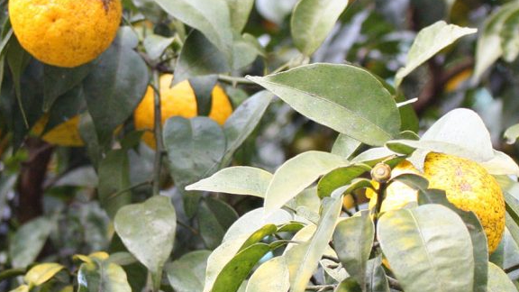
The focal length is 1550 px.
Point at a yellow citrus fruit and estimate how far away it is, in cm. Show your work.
Position in the image: (457, 190)
Edges: (373, 181), (505, 205)
Apparent size = √((505 − 373)² + (205 − 181)²) = 134 px
Physical size ≈ 6.9 cm
Distance = focal length × physical size / apparent size = 1550 × 6.9 / 134 = 79.8 cm
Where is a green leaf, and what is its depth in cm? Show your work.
Position in the image: (339, 100)
Edges: (250, 77), (399, 122)
Apparent size = √((399 − 250)² + (122 − 77)²) = 156 px
Physical size ≈ 8.4 cm
Distance = focal length × physical size / apparent size = 1550 × 8.4 / 156 = 83.5 cm
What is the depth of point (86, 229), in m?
1.250
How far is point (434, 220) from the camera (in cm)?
75.5
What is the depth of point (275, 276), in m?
0.802
